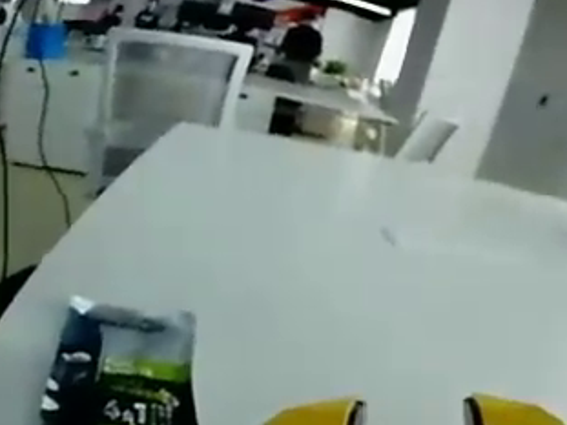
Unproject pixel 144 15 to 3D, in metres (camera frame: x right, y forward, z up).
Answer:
(-2.108, 4.667, 2.639)

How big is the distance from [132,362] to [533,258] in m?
0.658

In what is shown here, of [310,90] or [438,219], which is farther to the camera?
[310,90]

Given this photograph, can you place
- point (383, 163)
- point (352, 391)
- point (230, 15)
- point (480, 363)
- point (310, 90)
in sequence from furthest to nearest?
point (230, 15)
point (310, 90)
point (383, 163)
point (480, 363)
point (352, 391)

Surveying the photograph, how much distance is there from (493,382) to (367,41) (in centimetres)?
536.3

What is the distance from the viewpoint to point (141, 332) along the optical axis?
0.298 metres

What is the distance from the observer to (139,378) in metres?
0.252

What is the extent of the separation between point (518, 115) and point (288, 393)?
386.3 centimetres

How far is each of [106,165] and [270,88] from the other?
158.8cm

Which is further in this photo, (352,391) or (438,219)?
(438,219)

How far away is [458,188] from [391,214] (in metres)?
0.424

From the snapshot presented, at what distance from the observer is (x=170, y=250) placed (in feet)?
1.412

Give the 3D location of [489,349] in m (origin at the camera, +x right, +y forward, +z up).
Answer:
(0.204, 0.337, -0.143)

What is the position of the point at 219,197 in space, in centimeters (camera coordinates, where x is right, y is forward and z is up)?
(-10.0, 59.6, 2.2)

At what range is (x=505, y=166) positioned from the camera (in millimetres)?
3284

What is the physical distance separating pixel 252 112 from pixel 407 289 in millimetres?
2038

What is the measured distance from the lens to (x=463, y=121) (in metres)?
2.744

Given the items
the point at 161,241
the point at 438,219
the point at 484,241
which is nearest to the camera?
the point at 161,241

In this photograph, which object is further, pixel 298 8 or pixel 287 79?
pixel 298 8

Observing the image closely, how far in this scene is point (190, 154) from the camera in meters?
0.784

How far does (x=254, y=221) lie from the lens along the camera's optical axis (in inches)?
21.30

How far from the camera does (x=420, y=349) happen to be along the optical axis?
1.092ft

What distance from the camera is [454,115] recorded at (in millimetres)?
2727
